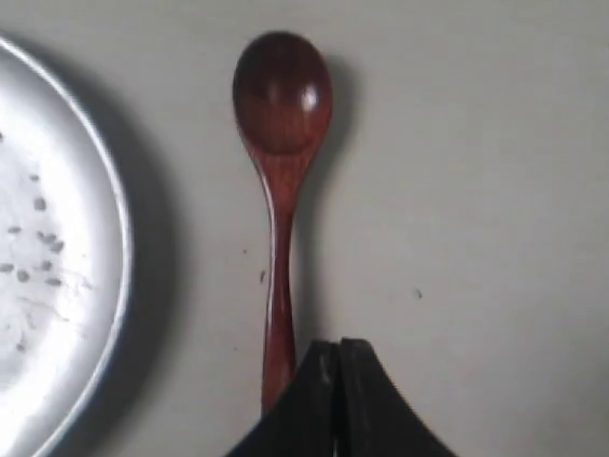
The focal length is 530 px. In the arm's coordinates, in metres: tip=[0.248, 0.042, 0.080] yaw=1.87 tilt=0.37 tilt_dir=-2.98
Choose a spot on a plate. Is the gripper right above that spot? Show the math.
Plate: pixel (66, 247)
Where the gripper would land: (324, 317)
Error right in the image: about -0.102 m
Error up in the image: about 0.027 m
Image right, in the arm's axes = (cos(yaw), sin(yaw)) = (cos(1.87), sin(1.87)) = (-0.295, 0.956)
Image up, in the arm's axes = (-sin(yaw), cos(yaw)) = (-0.956, -0.295)
Move = error right * image right + error up * image up = -0.102 * (-0.295, 0.956) + 0.027 * (-0.956, -0.295) = (0.004, -0.105) m
Goal = tip + move = (0.248, 0.042) + (0.004, -0.105) = (0.252, -0.063) m
Length of the move = sqrt(0.004^2 + (-0.105)^2) = 0.105 m
Lined up (within 0.02 m)? 0.105 >= 0.02, so no
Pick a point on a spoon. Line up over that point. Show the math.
Spoon: pixel (281, 83)
Where the gripper would land: (324, 317)
Error right in the image: about -0.019 m
Error up in the image: about 0.093 m
Image right, in the arm's axes = (cos(yaw), sin(yaw)) = (cos(1.87), sin(1.87)) = (-0.295, 0.956)
Image up, in the arm's axes = (-sin(yaw), cos(yaw)) = (-0.956, -0.295)
Move = error right * image right + error up * image up = -0.019 * (-0.295, 0.956) + 0.093 * (-0.956, -0.295) = (-0.083, -0.046) m
Goal = tip + move = (0.248, 0.042) + (-0.083, -0.046) = (0.165, -0.004) m
Length of the move = sqrt((-0.083)^2 + (-0.046)^2) = 0.095 m
Lined up before moving (within 0.02 m)? 0.095 >= 0.02, so no
